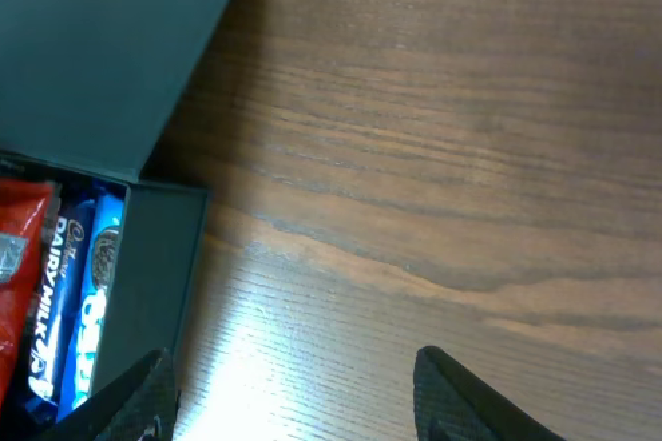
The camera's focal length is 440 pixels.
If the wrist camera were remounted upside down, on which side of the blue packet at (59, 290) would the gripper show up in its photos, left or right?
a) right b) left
b)
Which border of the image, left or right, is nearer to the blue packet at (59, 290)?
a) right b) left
b)
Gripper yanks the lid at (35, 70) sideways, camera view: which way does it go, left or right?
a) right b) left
a)
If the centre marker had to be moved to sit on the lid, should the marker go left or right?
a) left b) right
a)
